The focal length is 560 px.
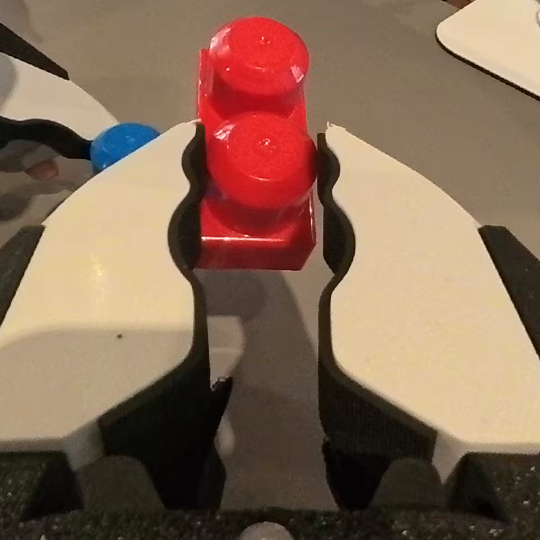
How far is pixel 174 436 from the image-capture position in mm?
77

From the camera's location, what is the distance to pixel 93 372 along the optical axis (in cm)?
7.2

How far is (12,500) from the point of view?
0.06 metres

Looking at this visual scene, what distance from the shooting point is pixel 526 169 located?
1.001ft

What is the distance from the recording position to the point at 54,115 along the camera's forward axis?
0.658ft
